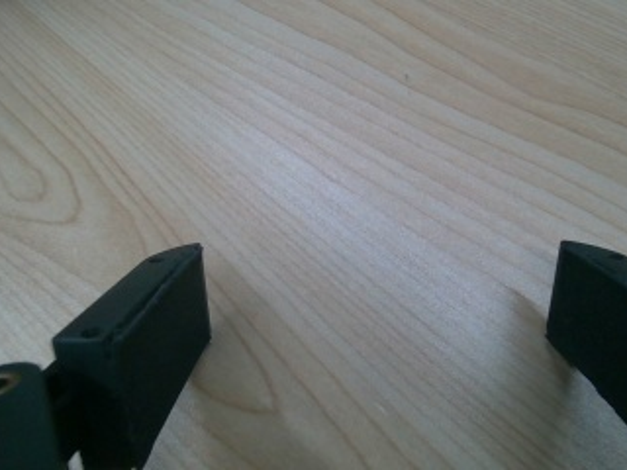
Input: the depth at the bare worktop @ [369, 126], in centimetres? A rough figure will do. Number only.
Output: 14
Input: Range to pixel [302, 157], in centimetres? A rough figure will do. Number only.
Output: 13
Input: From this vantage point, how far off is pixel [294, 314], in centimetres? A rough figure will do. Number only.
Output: 11
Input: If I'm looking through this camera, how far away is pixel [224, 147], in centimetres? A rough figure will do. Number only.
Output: 13
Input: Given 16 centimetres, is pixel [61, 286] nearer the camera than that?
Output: Yes.
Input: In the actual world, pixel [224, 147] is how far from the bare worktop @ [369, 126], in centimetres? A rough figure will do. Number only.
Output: 5
